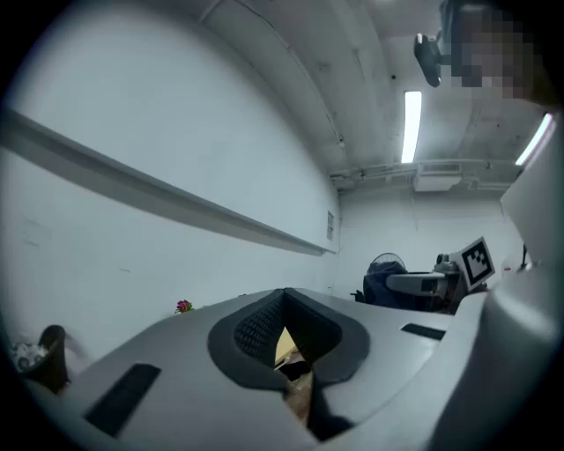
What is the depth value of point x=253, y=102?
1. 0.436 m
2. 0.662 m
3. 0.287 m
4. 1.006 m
4. 1.006 m
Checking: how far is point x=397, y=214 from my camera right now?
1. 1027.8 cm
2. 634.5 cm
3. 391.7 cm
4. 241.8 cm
4. 241.8 cm
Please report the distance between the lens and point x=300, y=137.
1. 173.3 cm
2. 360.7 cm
1. 173.3 cm
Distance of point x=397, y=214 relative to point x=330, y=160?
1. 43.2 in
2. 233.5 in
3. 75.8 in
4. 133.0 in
3. 75.8 in
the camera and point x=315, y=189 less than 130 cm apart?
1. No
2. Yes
1. No
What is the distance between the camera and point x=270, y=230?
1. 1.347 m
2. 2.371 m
1. 1.347 m
